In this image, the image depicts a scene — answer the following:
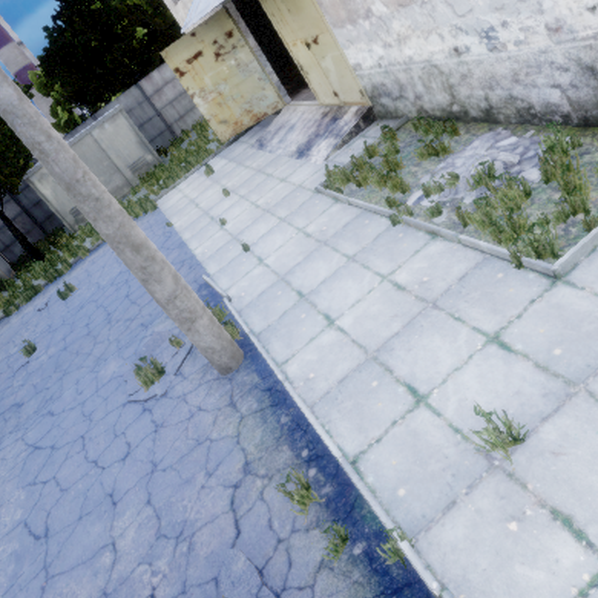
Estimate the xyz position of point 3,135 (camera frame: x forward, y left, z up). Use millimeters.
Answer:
(17879, 11982, 6584)

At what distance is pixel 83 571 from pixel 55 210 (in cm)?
1864

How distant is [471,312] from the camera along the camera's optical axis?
6.06 m

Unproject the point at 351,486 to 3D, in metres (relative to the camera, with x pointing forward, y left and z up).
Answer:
(5.26, -0.47, -1.79)

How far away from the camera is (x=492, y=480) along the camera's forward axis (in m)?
4.63

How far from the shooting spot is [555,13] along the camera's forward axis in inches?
250

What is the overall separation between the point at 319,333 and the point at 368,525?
280cm

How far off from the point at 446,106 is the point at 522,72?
213cm

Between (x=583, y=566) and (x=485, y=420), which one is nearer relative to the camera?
(x=583, y=566)

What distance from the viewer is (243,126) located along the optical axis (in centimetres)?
1712

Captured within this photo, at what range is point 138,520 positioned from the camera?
21.1 feet

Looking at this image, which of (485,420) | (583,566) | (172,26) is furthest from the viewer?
(172,26)

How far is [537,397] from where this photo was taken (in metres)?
4.94

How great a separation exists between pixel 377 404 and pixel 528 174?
4.15m

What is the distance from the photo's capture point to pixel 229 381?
7.51 meters

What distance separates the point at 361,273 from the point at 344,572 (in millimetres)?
4112

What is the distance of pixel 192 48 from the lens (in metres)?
15.4

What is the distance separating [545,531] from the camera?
13.8 ft

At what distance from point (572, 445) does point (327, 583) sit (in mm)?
2361

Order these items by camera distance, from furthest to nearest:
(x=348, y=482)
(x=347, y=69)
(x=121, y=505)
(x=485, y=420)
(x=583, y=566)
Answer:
(x=347, y=69)
(x=121, y=505)
(x=348, y=482)
(x=485, y=420)
(x=583, y=566)

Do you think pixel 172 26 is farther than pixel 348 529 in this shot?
Yes

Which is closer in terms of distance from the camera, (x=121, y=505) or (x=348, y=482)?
(x=348, y=482)

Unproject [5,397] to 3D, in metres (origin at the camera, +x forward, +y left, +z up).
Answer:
(11.64, 7.15, -2.36)
